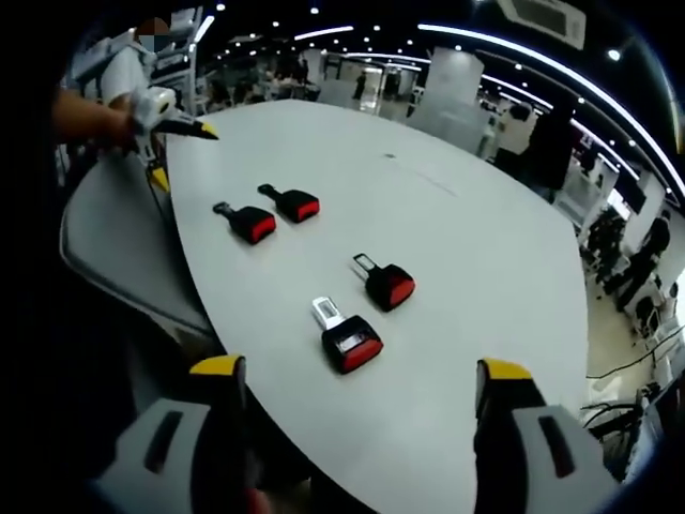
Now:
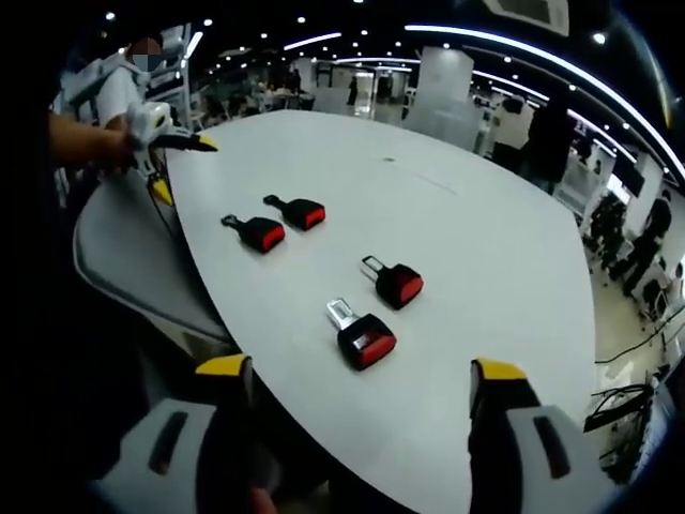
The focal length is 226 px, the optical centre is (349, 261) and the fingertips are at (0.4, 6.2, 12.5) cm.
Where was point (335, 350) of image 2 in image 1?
[319, 352]
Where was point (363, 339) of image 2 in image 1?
[349, 342]
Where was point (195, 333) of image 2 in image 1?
[179, 326]
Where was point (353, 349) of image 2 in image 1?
[337, 352]
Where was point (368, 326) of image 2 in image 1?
[355, 327]
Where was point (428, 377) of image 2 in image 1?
[414, 384]
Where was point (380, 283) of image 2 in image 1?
[370, 283]
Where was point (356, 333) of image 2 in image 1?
[342, 335]
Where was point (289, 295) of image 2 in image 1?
[275, 289]
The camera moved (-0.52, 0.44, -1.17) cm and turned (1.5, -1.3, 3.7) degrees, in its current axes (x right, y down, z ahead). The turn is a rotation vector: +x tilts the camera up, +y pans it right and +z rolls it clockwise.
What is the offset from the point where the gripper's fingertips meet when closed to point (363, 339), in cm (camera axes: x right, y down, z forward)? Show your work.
Match in image 1: (349, 342)
Lens distortion: small
With the camera's turn undone = (349, 342) rotated by (-1.5, 1.3, -3.7) degrees = (360, 348)
Disparity in y = 348 - 339 = 9 px, too small to triangulate
Depth: about 21.7 cm
Right of the camera: about 1.4 cm
Down from the camera: about 7.9 cm
From the fingertips = (right, down, depth) - fingertips = (1.4, 7.9, 21.7) - (0.4, 6.2, 12.5) = (1.0, 1.7, 9.2) cm
Between the fingers? no
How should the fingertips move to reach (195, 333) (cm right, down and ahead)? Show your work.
Match in image 1: (179, 326)
Lens distortion: too large to triangulate
Depth: about 19.4 cm
Right of the camera: about -16.7 cm
Down from the camera: about 7.8 cm
From the fingertips = (right, down, depth) - fingertips = (-16.7, 7.8, 19.4) - (0.4, 6.2, 12.5) = (-17.1, 1.6, 6.9) cm
Between the fingers? no
